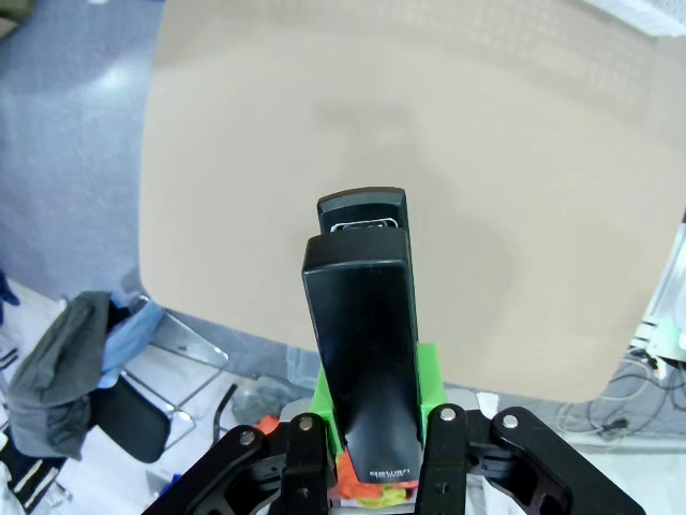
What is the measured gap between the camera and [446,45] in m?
0.298

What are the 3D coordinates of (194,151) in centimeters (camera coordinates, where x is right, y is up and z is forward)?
(-15.3, 11.4, 36.8)

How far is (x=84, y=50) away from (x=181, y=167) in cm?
152.6

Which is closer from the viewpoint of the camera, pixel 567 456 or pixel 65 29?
pixel 567 456

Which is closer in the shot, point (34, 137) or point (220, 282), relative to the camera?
point (220, 282)

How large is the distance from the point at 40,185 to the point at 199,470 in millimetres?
2074

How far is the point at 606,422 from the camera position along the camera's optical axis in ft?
4.445

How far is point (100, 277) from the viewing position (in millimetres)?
1612

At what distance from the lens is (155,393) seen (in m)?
1.873

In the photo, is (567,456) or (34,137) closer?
(567,456)

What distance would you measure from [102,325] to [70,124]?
907 millimetres

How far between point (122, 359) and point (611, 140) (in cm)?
160.3

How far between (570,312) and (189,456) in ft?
7.623

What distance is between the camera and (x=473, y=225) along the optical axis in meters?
0.355

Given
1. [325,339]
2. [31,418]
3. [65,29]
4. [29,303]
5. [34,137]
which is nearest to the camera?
[325,339]

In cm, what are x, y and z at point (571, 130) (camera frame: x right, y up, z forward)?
(21.3, 12.4, 30.5)

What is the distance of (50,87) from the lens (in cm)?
130.5

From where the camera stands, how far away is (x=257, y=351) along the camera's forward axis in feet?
5.220

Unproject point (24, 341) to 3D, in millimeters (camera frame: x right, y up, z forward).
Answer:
(-2162, -529, 1951)

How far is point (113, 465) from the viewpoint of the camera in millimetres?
2310

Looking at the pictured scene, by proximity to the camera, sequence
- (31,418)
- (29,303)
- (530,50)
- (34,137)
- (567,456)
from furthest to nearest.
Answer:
(29,303) > (34,137) > (31,418) > (530,50) > (567,456)

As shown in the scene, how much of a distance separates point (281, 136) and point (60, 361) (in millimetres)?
1299

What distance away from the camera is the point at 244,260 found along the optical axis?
404mm
